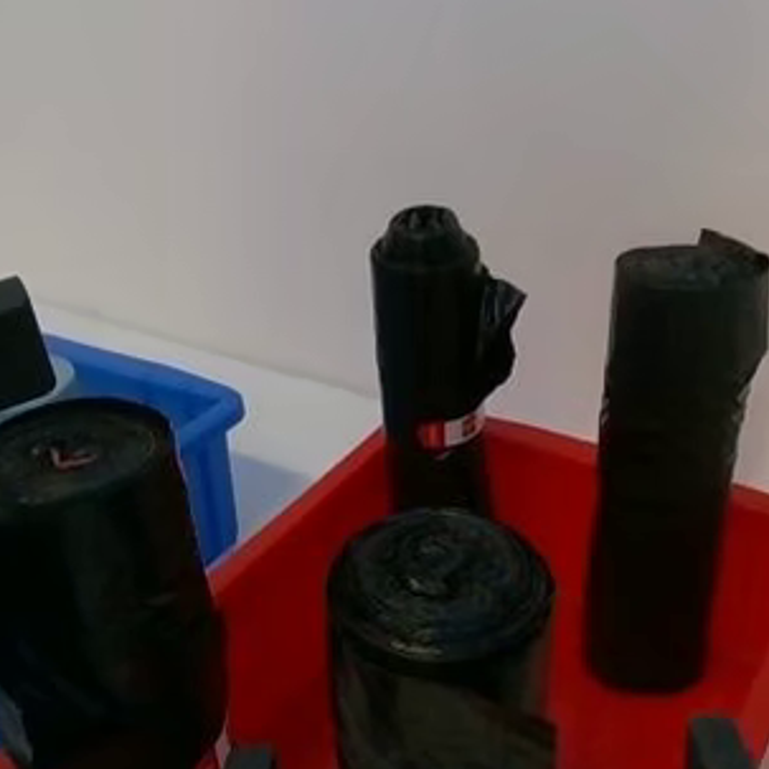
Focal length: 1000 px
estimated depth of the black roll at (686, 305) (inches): 11.4
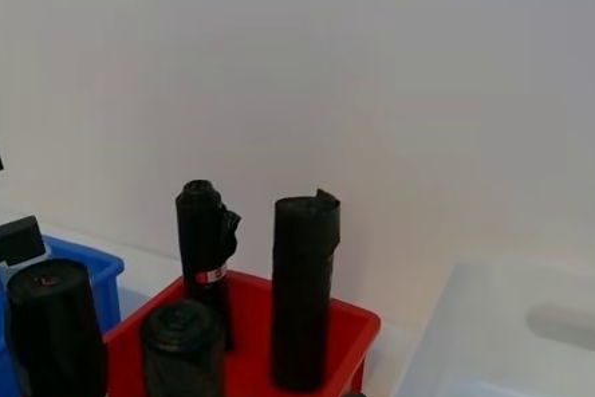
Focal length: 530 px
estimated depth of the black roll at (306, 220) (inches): 14.4
